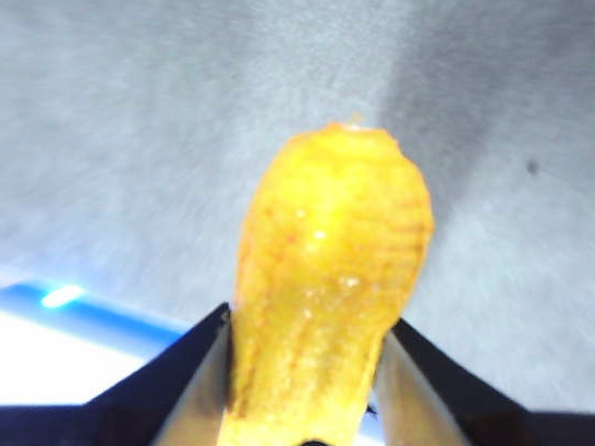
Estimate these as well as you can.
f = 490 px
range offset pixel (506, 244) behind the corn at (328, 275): 124 mm.
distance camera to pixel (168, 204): 239 mm.
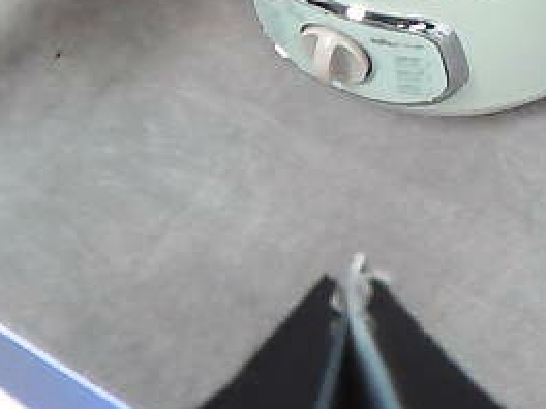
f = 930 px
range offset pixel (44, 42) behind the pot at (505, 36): 182 mm.
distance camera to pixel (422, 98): 468 mm.
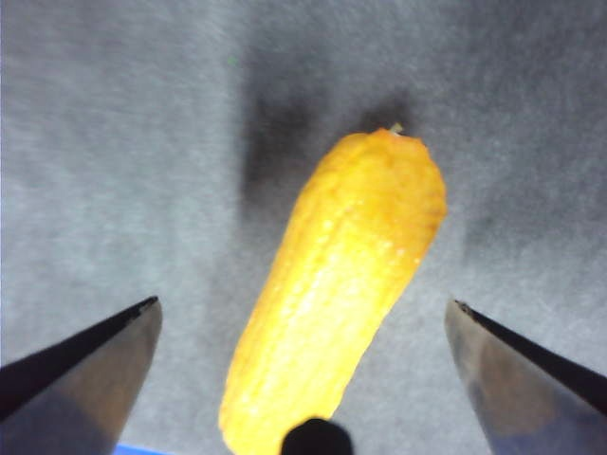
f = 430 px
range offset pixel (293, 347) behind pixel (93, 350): 40 mm.
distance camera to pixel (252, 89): 154 mm.
